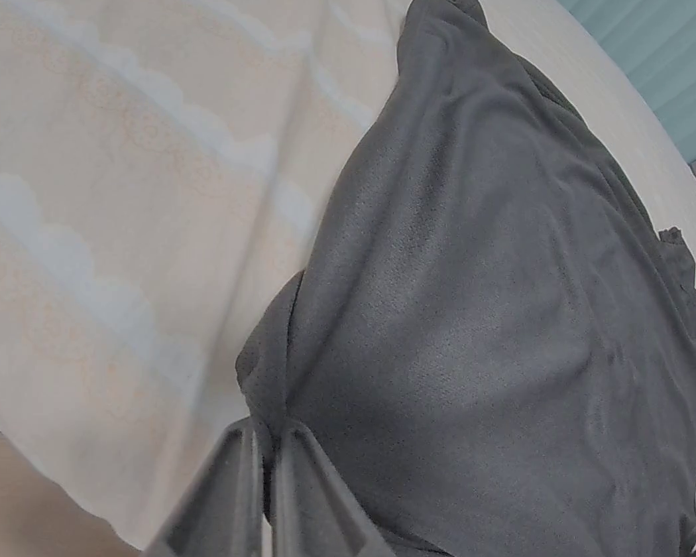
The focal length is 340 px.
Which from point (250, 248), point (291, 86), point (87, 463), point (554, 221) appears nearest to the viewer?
point (87, 463)

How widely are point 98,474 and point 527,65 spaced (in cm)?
40.3

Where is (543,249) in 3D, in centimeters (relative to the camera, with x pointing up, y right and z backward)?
(1.6, 12.1, -20.5)

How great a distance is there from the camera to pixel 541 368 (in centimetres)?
17.6

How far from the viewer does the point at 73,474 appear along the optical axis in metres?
0.073

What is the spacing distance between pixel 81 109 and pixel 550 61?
1.754ft

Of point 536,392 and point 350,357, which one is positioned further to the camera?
point 536,392

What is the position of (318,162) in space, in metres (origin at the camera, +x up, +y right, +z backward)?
(0.051, -0.012, -0.146)

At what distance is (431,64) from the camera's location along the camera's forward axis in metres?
0.193

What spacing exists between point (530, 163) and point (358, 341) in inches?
7.34

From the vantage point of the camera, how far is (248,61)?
145 millimetres

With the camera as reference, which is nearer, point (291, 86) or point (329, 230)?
point (329, 230)

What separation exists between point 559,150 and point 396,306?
8.76 inches

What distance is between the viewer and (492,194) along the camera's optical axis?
7.48 inches

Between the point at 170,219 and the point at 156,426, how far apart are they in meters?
0.069

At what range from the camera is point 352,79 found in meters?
0.177

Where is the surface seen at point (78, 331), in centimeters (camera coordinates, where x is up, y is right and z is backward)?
(-1.8, -8.1, -8.4)

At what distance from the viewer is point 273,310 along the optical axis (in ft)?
0.370

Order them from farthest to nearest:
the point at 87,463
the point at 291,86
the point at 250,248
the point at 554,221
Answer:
the point at 554,221 → the point at 291,86 → the point at 250,248 → the point at 87,463

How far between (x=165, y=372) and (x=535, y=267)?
197mm

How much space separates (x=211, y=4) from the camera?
0.147 m

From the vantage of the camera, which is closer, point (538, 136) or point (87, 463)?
point (87, 463)

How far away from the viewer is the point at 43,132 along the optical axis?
8.9 cm
